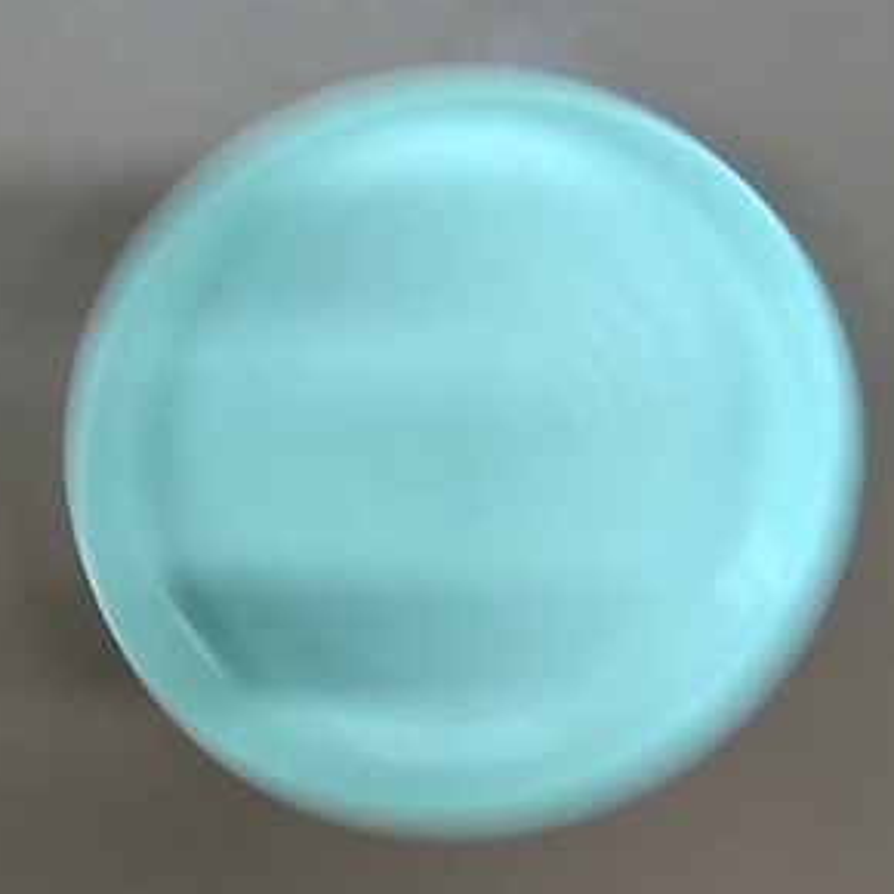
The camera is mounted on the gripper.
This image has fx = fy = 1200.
The green plate is roughly 189mm across.
The z-distance from the camera to the green plate is 293mm.
